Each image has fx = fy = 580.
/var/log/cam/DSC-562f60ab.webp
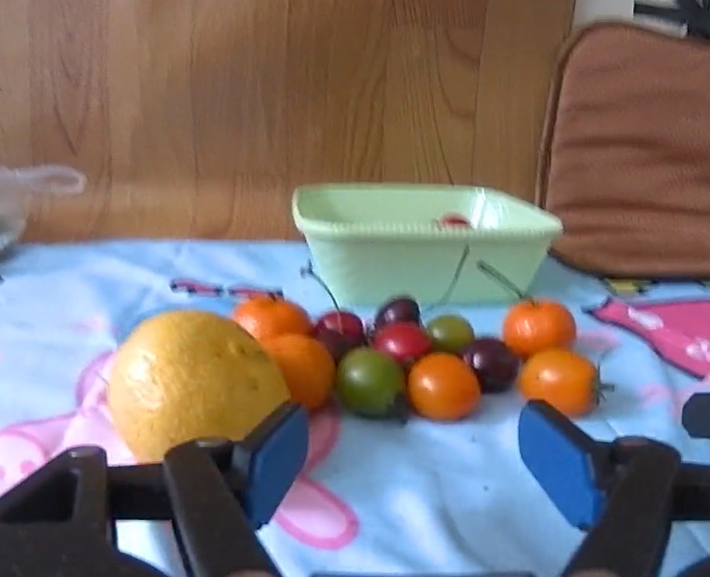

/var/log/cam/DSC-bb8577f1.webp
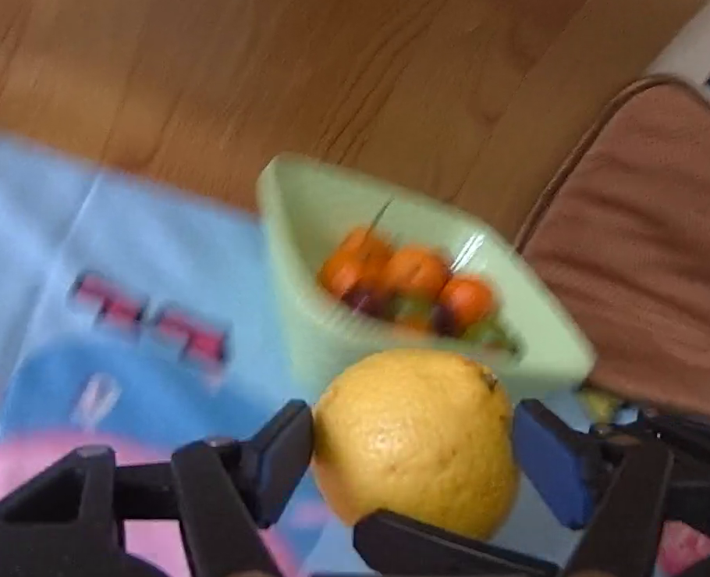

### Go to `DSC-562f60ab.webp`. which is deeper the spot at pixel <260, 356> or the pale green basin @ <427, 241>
Between the spot at pixel <260, 356> and the pale green basin @ <427, 241>, the more distant from the lens is the pale green basin @ <427, 241>.

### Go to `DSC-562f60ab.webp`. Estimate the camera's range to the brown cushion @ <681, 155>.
The brown cushion @ <681, 155> has a depth from the camera of 534 millimeters.

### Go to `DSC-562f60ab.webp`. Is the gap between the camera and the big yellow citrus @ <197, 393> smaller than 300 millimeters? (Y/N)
Y

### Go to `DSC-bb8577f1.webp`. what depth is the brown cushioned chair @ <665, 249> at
The brown cushioned chair @ <665, 249> lies at roughly 505 millimeters from the camera.

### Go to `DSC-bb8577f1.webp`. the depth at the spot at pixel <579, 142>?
The range from the camera to the spot at pixel <579, 142> is 439 millimeters.

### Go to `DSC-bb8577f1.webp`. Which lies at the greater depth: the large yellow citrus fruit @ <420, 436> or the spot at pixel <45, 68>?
Between the large yellow citrus fruit @ <420, 436> and the spot at pixel <45, 68>, the one lying at greater depth is the spot at pixel <45, 68>.

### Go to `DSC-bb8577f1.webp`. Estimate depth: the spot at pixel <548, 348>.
The estimated depth of the spot at pixel <548, 348> from the camera is 321 millimeters.

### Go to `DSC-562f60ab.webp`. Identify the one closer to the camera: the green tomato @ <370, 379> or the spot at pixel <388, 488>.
The green tomato @ <370, 379> and the spot at pixel <388, 488> differ in depth, and the closer of them is the spot at pixel <388, 488>.

